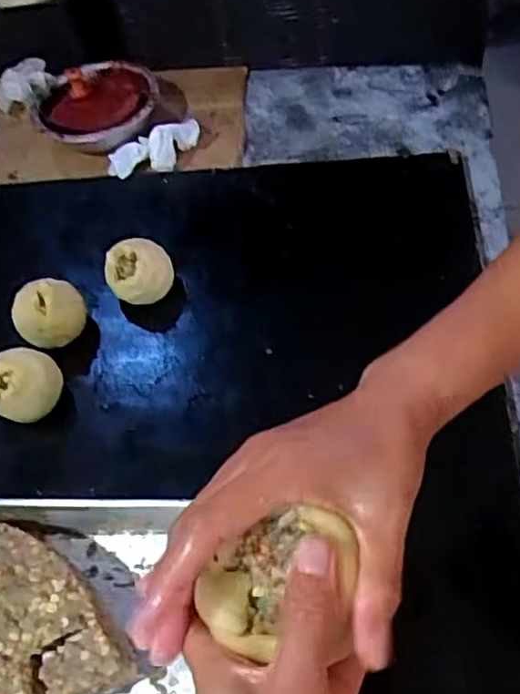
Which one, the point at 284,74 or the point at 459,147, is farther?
the point at 284,74

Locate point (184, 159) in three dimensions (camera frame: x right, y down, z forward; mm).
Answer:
(-104, -263, 958)

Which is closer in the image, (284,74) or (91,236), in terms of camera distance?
(91,236)

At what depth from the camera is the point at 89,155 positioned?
3.160ft

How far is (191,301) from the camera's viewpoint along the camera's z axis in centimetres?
80.8

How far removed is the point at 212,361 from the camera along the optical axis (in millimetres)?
741

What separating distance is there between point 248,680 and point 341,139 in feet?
2.793

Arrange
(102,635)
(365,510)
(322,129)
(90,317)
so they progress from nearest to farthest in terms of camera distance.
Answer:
1. (365,510)
2. (102,635)
3. (90,317)
4. (322,129)

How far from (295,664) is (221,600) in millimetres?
52

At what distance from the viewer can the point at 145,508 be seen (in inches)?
23.89

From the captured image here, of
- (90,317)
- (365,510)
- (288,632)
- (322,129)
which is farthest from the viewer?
(322,129)

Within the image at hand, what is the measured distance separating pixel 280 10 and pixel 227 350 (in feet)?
1.988

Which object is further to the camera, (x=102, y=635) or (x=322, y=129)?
(x=322, y=129)

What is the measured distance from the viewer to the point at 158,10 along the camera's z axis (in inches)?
41.15

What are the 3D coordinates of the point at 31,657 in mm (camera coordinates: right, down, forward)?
(-181, 248, 524)

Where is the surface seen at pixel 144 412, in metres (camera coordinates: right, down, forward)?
(-0.128, 0.074, 0.741)

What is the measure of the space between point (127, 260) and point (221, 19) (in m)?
0.498

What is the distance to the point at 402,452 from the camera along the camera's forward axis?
0.285 m

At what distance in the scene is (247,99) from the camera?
103.6 cm

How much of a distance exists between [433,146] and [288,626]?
0.857 m

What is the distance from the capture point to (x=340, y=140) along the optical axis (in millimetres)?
967

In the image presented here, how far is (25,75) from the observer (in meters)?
1.058

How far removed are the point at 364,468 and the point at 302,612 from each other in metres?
0.066
